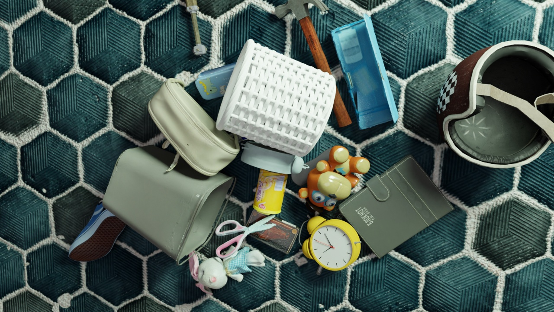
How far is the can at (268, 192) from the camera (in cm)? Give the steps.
Edges: (274, 172), (265, 214)
Real span ~ 10.1 cm
Apparent span = sqrt((274 - 265)**2 + (214 - 172)**2) = 43 px
Focal length ~ 400 px
Distance = focal length * real span / apparent span = 400 * 10.1 / 43 = 94.0 cm
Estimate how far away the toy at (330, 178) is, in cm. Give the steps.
Edges: (358, 156), (316, 209)
Real span ~ 15.2 cm
Apparent span = sqrt((358 - 316)**2 + (209 - 156)**2) = 68 px
Distance = focal length * real span / apparent span = 400 * 15.2 / 68 = 89.4 cm
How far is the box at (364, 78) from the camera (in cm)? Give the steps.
Edges: (350, 23), (379, 124)
Real span ~ 22.2 cm
Apparent span = sqrt((379 - 350)**2 + (124 - 23)**2) = 105 px
Distance = focal length * real span / apparent span = 400 * 22.2 / 105 = 84.6 cm
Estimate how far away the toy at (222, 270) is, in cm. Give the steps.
Edges: (191, 275), (265, 265)
Real span ~ 18.0 cm
Apparent span = sqrt((265 - 191)**2 + (275 - 265)**2) = 75 px
Distance = focal length * real span / apparent span = 400 * 18.0 / 75 = 96.0 cm
